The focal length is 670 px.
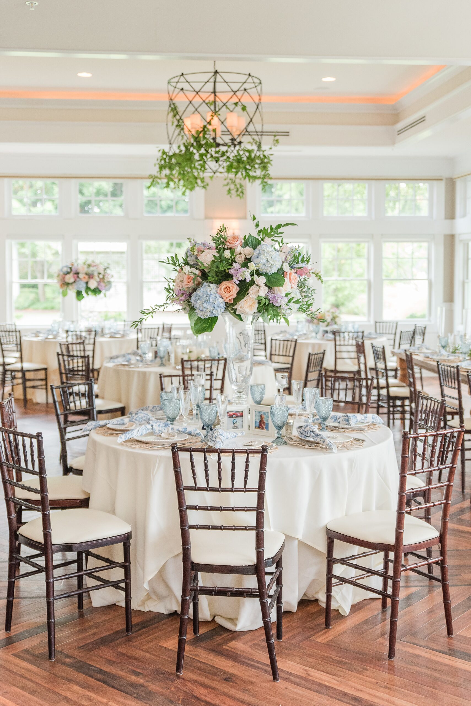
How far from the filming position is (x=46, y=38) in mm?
4625

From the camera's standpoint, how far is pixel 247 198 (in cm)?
1168

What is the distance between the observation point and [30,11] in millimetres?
4535

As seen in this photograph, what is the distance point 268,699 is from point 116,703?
581mm

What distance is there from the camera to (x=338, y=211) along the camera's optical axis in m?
12.2

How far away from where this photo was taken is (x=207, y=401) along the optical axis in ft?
19.2

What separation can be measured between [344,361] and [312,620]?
598cm

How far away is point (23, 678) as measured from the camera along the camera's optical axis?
2717 millimetres

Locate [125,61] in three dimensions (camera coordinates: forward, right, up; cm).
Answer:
(802, -133, 351)

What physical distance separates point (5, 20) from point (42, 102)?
5281mm

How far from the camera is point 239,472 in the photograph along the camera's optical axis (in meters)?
3.06

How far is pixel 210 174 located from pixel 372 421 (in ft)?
25.7

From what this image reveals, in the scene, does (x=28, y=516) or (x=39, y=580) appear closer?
(x=39, y=580)

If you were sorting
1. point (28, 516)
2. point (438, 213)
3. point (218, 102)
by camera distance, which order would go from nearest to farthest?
point (28, 516) < point (218, 102) < point (438, 213)

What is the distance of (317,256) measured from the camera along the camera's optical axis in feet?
39.8

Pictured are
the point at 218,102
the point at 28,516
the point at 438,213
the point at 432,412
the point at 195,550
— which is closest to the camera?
the point at 195,550

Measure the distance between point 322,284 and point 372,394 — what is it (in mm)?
3276

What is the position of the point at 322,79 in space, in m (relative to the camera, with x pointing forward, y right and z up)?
(8.76, 1.14, 3.59)

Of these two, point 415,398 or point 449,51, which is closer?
point 415,398

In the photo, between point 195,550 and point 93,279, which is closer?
point 195,550

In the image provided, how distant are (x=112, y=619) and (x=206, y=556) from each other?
83cm

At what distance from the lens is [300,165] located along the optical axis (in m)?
11.7

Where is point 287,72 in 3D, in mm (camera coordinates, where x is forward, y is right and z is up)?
(8406, 656, 3533)
